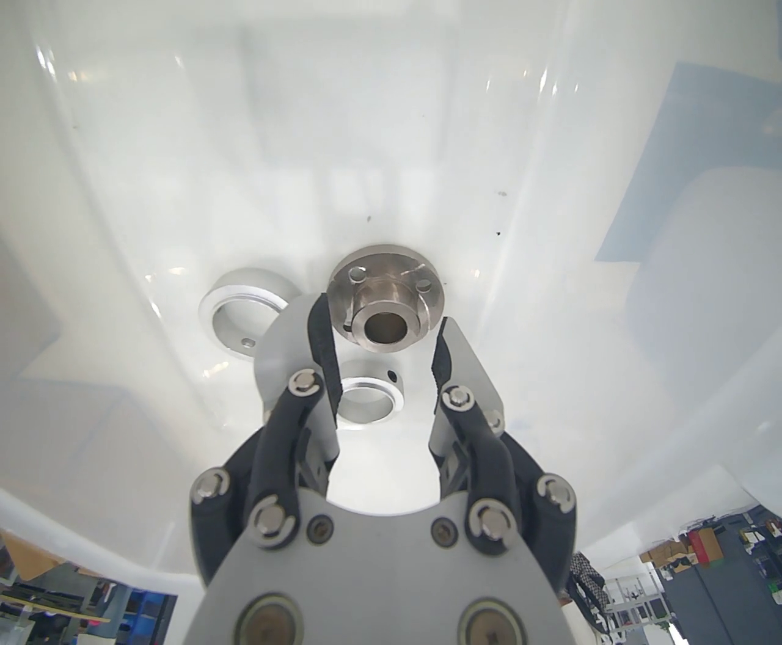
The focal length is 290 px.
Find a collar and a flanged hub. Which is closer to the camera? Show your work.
Collar: pixel (244, 311), depth ~ 14.6 cm
Flanged hub: pixel (385, 302), depth ~ 12.0 cm
Depths: 12.0 < 14.6
Closer to the camera: flanged hub
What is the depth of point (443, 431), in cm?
8.5
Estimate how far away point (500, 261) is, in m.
0.13
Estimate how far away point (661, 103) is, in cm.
9.4
